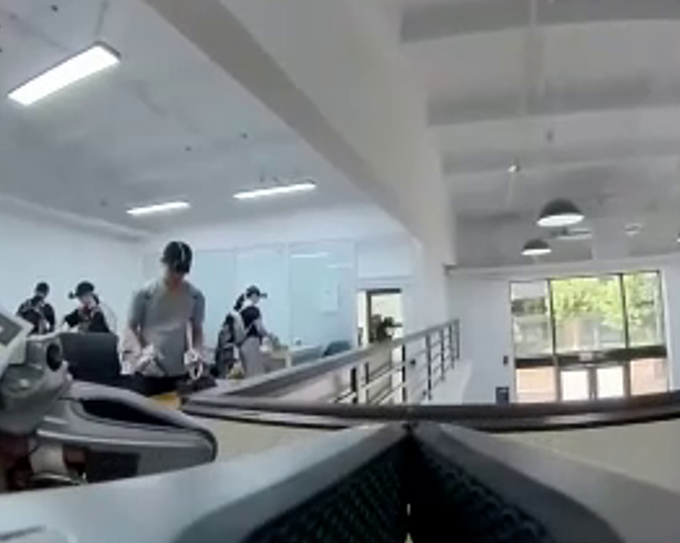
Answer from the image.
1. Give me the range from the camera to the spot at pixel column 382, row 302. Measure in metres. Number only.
5.87
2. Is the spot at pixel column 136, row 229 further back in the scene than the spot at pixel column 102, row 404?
yes
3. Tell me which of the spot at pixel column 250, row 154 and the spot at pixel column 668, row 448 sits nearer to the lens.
spot at pixel column 668, row 448
